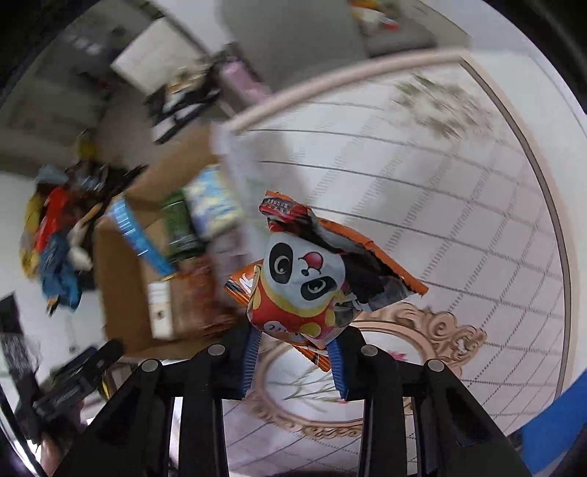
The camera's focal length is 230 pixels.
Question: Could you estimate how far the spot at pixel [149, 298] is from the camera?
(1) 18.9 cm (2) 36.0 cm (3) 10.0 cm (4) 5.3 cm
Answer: (2) 36.0 cm

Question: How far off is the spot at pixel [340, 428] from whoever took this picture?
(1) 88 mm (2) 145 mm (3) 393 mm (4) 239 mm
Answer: (4) 239 mm

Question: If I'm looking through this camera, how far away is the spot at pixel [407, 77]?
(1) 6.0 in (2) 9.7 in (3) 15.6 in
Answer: (2) 9.7 in

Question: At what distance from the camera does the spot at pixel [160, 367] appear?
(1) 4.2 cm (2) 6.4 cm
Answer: (2) 6.4 cm

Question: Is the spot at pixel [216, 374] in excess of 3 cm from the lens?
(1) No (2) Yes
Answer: (2) Yes

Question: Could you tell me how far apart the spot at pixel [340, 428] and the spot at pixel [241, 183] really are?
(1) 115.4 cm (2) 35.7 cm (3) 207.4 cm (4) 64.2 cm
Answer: (2) 35.7 cm

